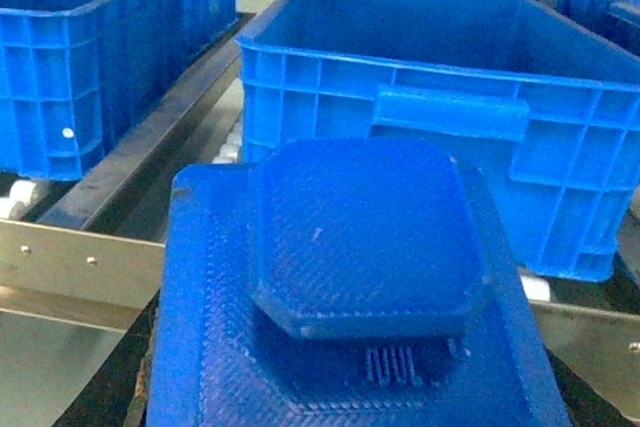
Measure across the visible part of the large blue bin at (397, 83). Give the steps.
Physical size ≈ 31.4 cm
Endpoints: (248, 26), (639, 177)
Size in pixels = √((639 - 248)² + (177 - 26)²) = 419 px
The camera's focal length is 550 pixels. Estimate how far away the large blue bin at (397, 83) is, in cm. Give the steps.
Distance = focal length · physical size / size in pixels = 550 · 31.4 / 419 = 41.2 cm
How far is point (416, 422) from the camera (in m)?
0.059
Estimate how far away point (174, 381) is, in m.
0.061
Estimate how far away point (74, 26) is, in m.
0.469
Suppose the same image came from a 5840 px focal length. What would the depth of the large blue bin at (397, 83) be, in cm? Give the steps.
Distance = focal length · physical size / size in pixels = 5840 · 31.4 / 419 = 437.7 cm
